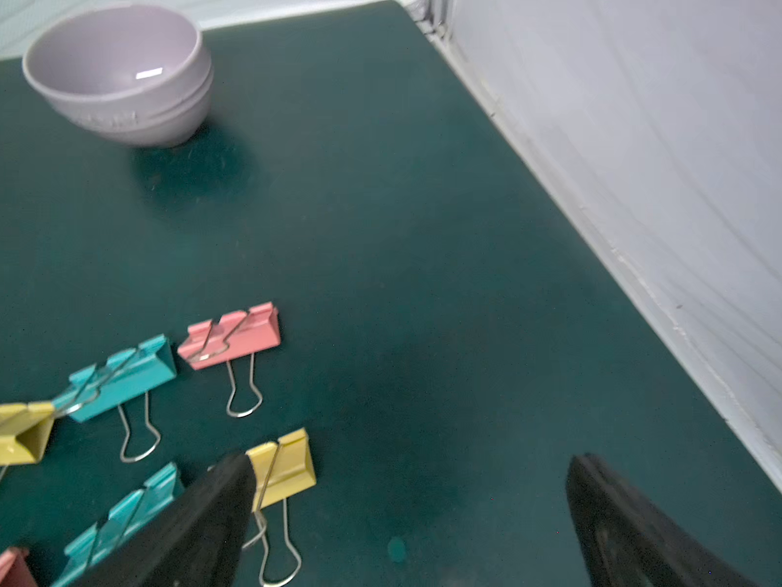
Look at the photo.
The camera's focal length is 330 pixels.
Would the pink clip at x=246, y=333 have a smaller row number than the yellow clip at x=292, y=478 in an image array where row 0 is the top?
yes
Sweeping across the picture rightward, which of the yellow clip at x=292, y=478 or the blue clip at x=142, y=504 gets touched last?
the yellow clip
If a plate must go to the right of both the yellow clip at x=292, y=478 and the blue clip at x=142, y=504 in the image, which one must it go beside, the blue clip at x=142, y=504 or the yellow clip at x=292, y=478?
the yellow clip
